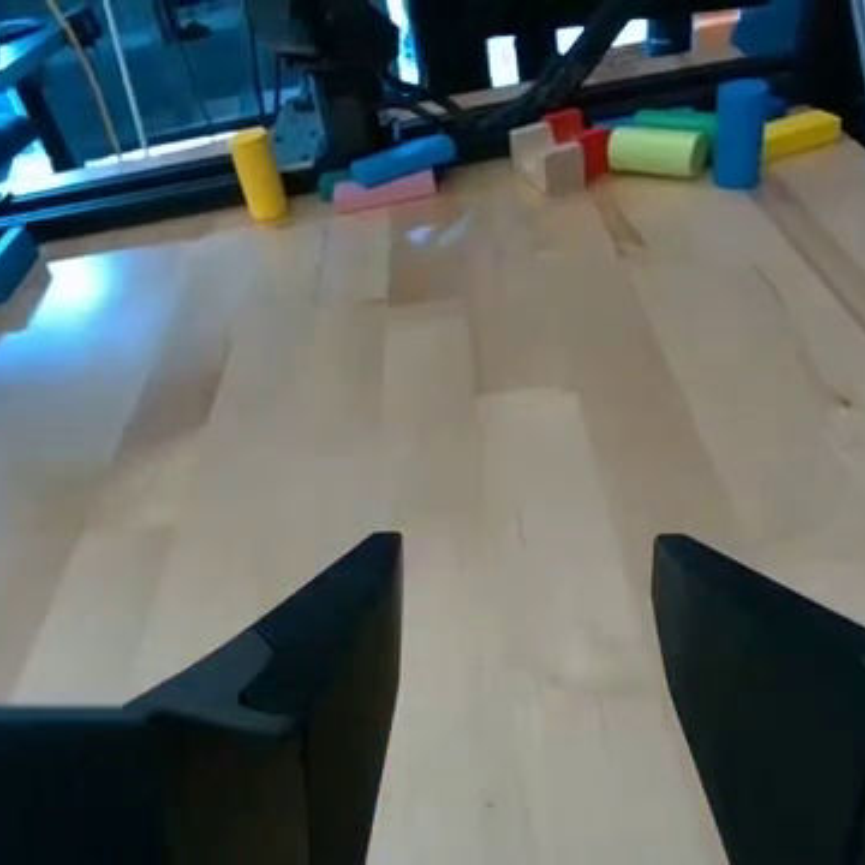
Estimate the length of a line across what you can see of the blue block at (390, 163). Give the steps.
Real size ≈ 7.8 cm
Edges: (351, 177), (451, 144)
Apparent size = √((451 − 351)² + (177 − 144)²) = 105 px
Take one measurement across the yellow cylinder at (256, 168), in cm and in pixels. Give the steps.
Real size ≈ 6.4 cm
Edges: (245, 129), (271, 219)
Apparent size = √((271 − 245)² + (219 − 129)²) = 94 px
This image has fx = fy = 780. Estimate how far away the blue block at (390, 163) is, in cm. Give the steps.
Distance from the camera = focal length × real size / apparent size = 780 × 7.8 / 105 = 57.9 cm
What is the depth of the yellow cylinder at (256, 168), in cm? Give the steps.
Distance from the camera = focal length × real size / apparent size = 780 × 6.4 / 94 = 53.1 cm
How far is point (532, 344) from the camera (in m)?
0.401
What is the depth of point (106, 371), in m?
0.453
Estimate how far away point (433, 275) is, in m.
0.475
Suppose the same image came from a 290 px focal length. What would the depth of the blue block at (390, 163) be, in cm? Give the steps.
Distance from the camera = focal length × real size / apparent size = 290 × 7.8 / 105 = 21.5 cm
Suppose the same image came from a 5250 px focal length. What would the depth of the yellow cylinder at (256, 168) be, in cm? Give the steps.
Distance from the camera = focal length × real size / apparent size = 5250 × 6.4 / 94 = 357.4 cm
